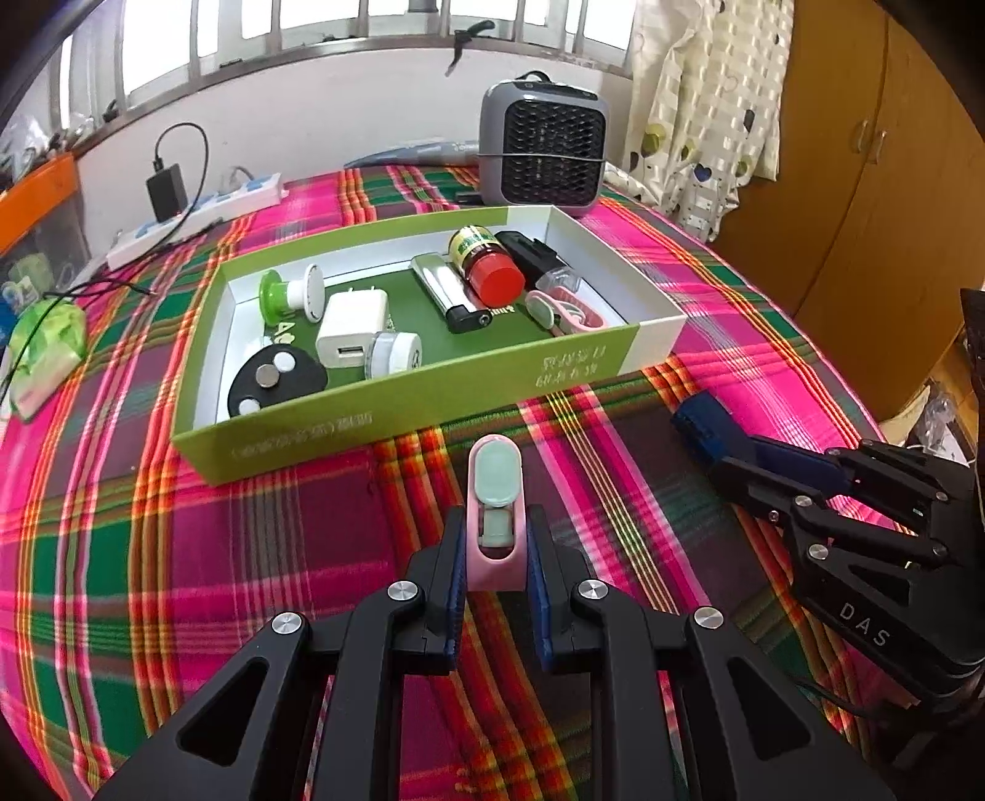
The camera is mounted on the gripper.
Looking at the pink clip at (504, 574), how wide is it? About 1.7 cm, judging by the image.
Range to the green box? Somewhere near 13.1 cm.
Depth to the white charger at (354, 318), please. Roughly 16.8 cm.
